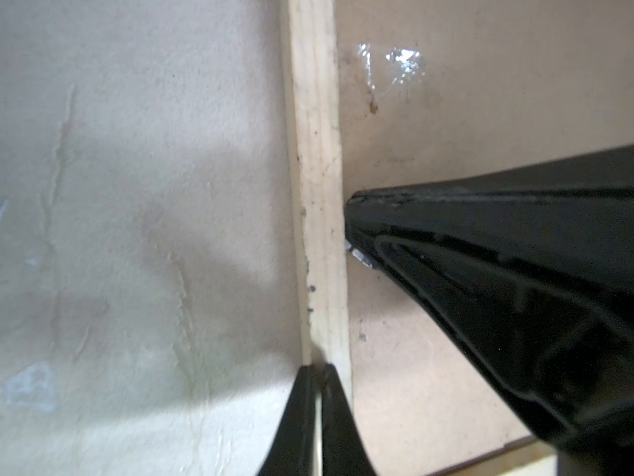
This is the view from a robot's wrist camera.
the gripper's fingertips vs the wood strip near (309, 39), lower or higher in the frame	lower
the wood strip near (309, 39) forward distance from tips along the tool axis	35 millimeters
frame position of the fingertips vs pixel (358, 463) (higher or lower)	higher
